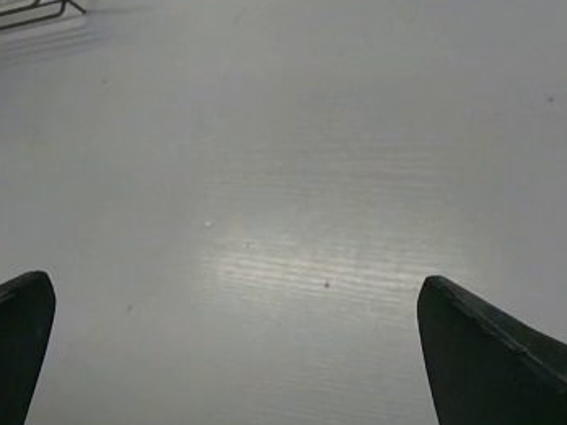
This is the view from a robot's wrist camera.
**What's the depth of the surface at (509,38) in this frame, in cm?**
36.7 centimetres

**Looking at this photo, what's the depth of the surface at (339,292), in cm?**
38.1 centimetres

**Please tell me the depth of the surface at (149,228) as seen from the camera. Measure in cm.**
44.8 centimetres

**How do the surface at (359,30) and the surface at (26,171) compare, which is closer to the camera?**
the surface at (359,30)

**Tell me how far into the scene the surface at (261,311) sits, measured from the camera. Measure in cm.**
40.0 centimetres

